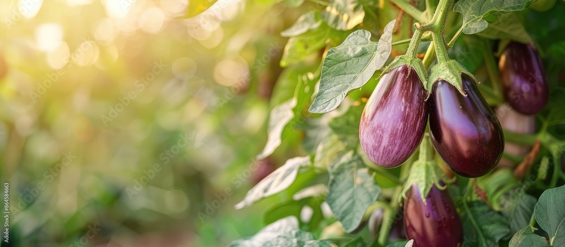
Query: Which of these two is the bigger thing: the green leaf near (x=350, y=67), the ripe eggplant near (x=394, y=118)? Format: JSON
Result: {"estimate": "green leaf"}
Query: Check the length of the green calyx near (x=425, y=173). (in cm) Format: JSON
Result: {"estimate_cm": 8.8}
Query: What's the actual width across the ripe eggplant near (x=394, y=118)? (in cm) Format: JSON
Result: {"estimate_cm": 6.8}
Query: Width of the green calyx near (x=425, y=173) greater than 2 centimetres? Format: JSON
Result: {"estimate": true}
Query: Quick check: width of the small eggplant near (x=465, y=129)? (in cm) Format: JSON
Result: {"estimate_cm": 7.4}
